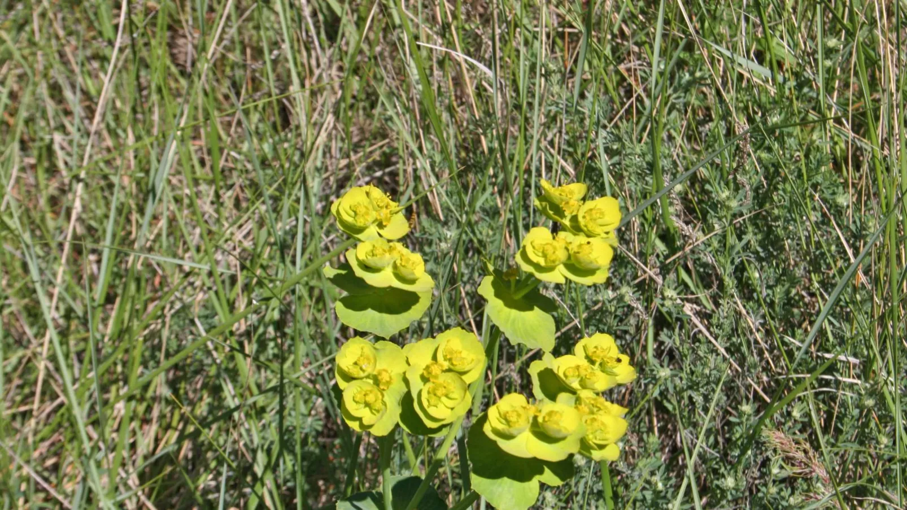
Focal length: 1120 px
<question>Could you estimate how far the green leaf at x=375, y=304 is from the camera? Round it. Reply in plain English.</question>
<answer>Depth: 33 cm.</answer>
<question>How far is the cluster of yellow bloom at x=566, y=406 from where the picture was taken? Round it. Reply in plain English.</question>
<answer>Roughly 30 cm.</answer>
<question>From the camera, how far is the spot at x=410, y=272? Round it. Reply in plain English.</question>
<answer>Roughly 31 cm from the viewpoint.</answer>
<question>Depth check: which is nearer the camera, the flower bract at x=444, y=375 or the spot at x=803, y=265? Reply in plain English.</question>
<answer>The flower bract at x=444, y=375 is nearer the lens.</answer>
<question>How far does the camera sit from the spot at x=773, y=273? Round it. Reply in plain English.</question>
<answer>It's 42 cm away.</answer>
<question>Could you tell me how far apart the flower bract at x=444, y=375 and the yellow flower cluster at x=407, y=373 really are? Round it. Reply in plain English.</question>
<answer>The distance is about 1 cm.</answer>
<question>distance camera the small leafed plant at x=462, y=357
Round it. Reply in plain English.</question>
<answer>Estimated at 31 cm.</answer>
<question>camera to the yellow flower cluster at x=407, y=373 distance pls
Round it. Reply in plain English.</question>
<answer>The depth is 31 cm.</answer>
